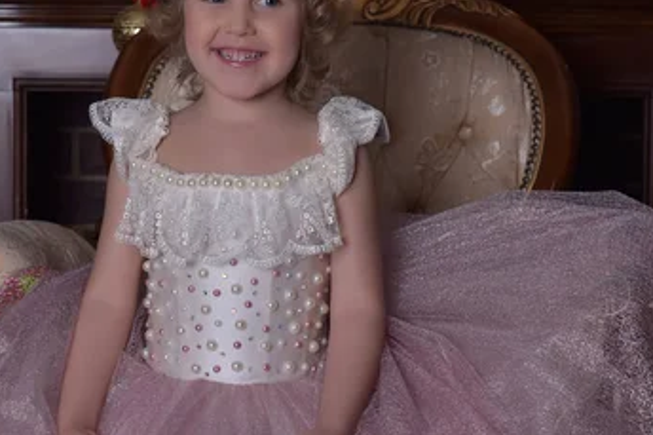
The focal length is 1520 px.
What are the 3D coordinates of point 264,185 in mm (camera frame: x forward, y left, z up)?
(2170, 88, 46)

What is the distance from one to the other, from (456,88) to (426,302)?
0.76m

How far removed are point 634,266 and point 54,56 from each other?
1621mm

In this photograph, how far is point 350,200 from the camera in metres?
2.18

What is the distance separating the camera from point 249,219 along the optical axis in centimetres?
217

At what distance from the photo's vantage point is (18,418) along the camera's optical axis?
2.09 m

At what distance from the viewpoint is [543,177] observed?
9.59 ft

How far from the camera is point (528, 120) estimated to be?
2951 millimetres

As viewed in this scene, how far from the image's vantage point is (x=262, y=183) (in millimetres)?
2172

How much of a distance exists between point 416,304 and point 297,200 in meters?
0.29

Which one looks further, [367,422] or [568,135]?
[568,135]

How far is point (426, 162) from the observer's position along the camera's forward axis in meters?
2.97

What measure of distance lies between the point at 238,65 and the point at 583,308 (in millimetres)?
600

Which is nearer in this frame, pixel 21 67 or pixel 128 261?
pixel 128 261

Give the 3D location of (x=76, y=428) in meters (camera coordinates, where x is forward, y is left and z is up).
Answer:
(2.04, 0.34, -0.28)

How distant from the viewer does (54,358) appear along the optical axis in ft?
7.31

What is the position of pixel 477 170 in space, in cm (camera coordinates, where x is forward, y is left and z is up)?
(297, -29, 9)

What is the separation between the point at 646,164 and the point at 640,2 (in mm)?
373

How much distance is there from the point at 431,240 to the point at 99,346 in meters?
0.60

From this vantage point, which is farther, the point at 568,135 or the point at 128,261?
the point at 568,135

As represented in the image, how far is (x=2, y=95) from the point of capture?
3.42m
